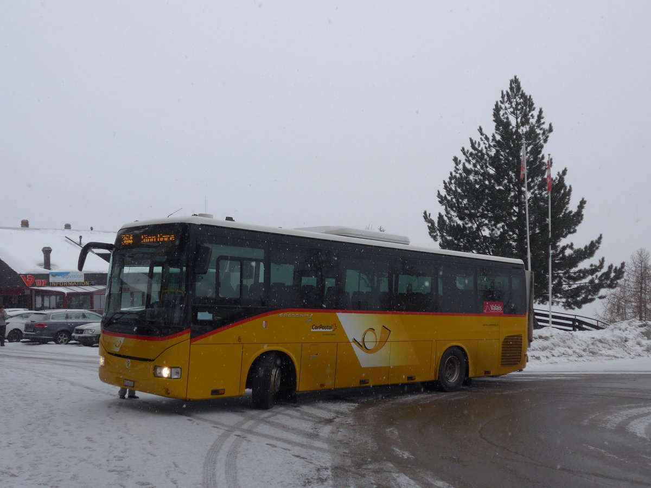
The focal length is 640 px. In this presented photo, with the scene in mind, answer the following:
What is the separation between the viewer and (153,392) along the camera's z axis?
31.7 ft

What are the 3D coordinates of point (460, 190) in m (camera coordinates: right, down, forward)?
(7.53, -3.02, 35.56)

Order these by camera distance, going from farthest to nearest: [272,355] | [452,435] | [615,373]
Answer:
[615,373] → [272,355] → [452,435]

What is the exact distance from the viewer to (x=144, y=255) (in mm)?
10320

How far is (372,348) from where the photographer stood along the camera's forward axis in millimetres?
12672

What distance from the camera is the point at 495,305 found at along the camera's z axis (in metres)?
15.7

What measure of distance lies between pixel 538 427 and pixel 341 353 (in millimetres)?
3786

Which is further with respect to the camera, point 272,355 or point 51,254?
point 51,254

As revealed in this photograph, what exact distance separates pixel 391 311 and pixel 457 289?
7.75ft

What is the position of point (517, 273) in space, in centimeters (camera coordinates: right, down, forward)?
(499, 77, 1652)

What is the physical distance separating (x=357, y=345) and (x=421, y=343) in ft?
6.83

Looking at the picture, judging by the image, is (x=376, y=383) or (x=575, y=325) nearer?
(x=376, y=383)

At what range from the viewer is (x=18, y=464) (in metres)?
6.55

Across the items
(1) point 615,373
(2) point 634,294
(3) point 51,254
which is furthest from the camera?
(2) point 634,294

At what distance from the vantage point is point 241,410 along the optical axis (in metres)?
10.8

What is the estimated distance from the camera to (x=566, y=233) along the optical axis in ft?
114

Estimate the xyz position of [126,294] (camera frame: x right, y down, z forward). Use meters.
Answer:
(-3.24, 0.83, 10.38)

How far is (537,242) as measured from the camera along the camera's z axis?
1277 inches

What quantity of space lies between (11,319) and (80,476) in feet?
92.5

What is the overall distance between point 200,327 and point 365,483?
14.0 ft

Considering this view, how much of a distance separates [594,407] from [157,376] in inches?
314

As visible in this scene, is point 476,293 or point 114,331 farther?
point 476,293

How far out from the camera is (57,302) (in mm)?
48125
